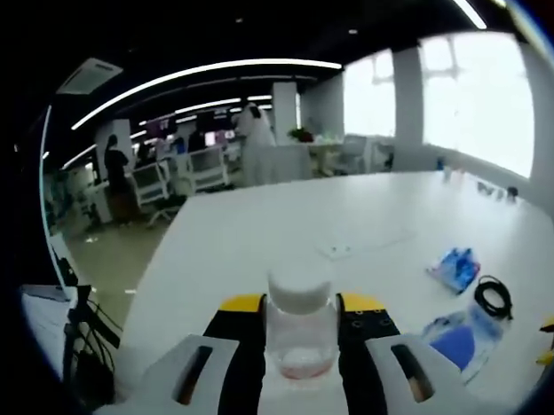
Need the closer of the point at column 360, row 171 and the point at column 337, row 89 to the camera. the point at column 360, row 171
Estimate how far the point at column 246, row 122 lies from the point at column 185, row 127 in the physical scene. 11.8 ft
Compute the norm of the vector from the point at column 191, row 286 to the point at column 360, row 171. 9.2 ft
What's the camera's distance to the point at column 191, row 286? 1.1 ft
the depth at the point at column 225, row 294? 1.0 ft
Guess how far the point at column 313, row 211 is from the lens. 2.0 ft
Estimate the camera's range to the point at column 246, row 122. 7.4 ft
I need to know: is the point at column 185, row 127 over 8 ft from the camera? yes
